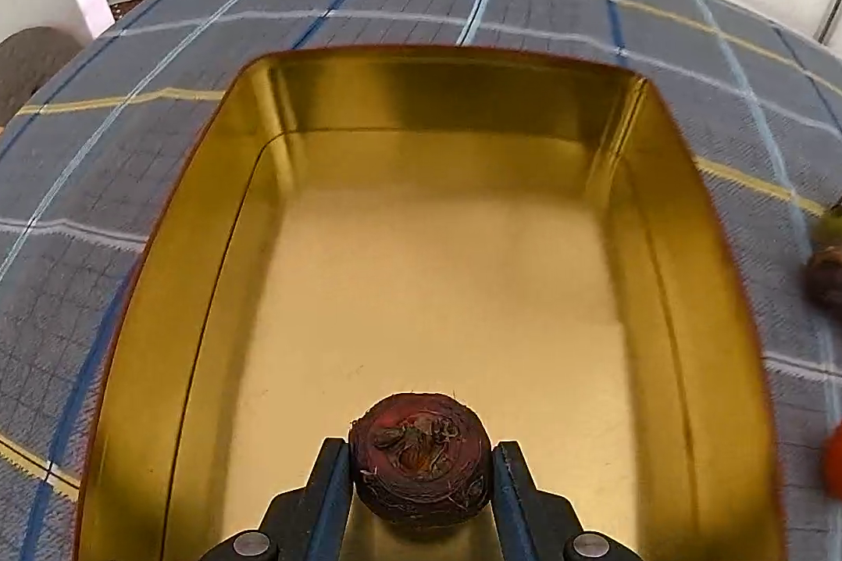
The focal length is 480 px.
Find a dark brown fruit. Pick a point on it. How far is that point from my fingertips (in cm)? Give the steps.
Where the fingertips would meet: at (417, 453), depth ≈ 13.1 cm
Dark brown fruit: at (418, 449), depth ≈ 10.9 cm
Forward = object depth − fingertip depth = 10.9 − 13.1 = -2.2 cm
Right of the fingertips ≈ 0.0 cm
Down from the fingertips ≈ -0.7 cm
Straight-line distance = √(forward² + right² + down²) = √((-2.2)² + 0.0² + (-0.7)²) = 2.3 cm
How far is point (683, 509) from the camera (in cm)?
13.5
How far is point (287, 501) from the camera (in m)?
0.09
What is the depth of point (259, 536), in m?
0.08
